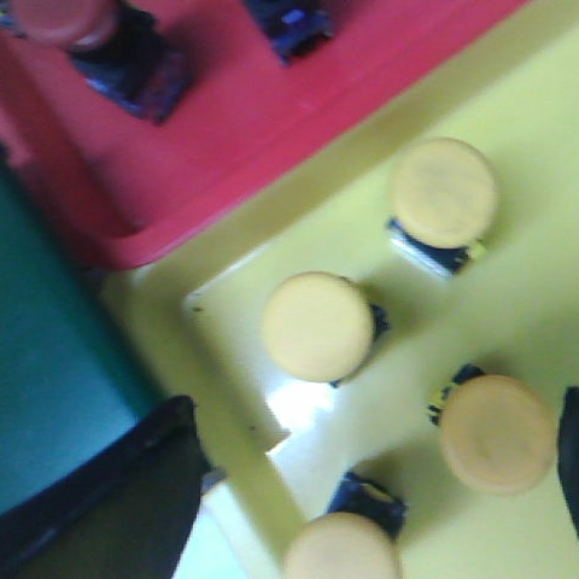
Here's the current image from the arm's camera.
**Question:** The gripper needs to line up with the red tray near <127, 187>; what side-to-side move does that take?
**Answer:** Left: 5 in

